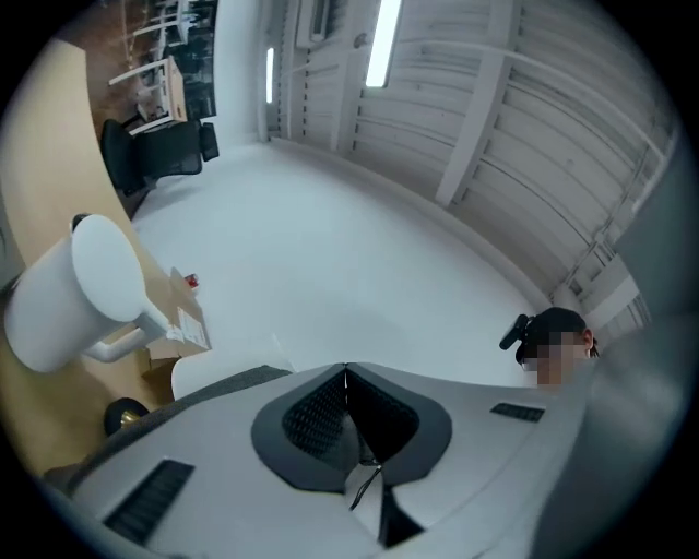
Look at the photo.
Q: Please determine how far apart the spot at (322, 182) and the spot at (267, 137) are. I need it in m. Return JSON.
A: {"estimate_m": 4.15}
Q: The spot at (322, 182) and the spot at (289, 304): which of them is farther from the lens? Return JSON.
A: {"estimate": "spot at (322, 182)"}
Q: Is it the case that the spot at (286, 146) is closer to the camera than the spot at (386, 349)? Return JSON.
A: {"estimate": false}
